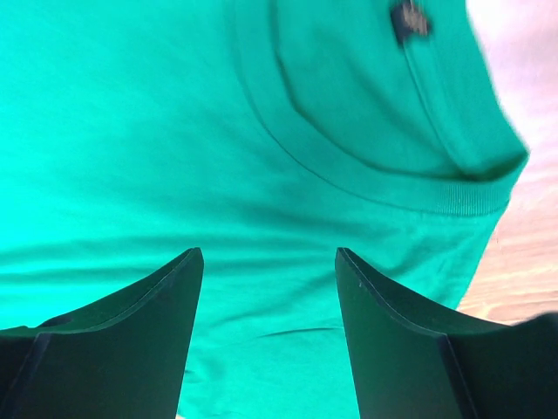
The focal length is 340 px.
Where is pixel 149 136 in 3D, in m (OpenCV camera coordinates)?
(-0.071, -0.040, 0.184)

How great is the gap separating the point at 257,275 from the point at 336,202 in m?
0.07

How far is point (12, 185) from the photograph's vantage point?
21.5 centimetres

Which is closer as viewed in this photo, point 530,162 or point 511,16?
point 511,16

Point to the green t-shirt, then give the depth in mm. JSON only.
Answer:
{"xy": [174, 130], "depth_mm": 180}

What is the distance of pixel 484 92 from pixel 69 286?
291 millimetres

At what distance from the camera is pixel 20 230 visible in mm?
233

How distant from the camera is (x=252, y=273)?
22.2 cm

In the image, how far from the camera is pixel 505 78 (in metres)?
0.14

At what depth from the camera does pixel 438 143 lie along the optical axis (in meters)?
0.16

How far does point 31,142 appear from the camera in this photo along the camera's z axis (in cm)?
19.7

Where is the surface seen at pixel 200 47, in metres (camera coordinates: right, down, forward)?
(-0.038, -0.075, 0.157)

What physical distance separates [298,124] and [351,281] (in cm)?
8.6

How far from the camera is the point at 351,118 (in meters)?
0.16

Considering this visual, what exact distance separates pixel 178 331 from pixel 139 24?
0.14 meters

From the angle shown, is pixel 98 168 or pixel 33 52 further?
pixel 98 168

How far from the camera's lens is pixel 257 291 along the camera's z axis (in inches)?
9.00

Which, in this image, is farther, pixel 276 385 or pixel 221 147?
pixel 276 385
